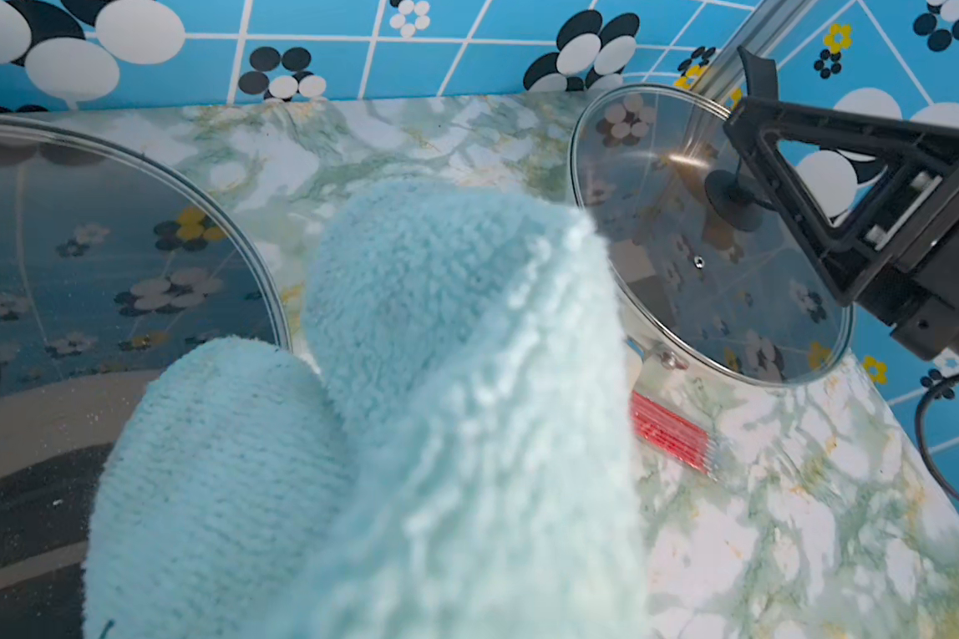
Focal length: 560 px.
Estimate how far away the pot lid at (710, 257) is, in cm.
48.8
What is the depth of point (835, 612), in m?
0.47
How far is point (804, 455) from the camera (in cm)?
54.5
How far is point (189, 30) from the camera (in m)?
0.43
